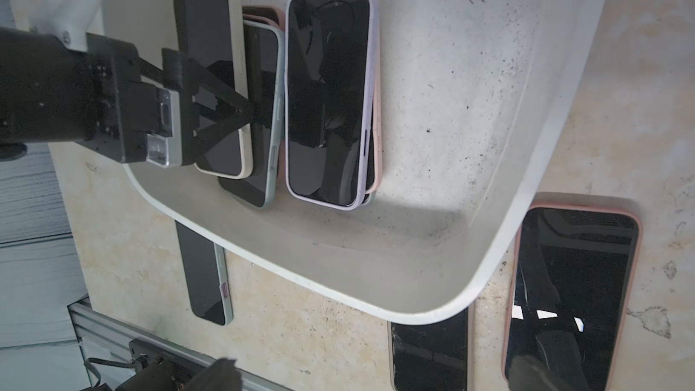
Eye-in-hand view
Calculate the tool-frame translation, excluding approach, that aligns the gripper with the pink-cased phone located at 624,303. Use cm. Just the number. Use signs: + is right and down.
16.9, 6.1
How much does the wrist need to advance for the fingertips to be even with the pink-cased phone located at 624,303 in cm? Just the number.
8.4
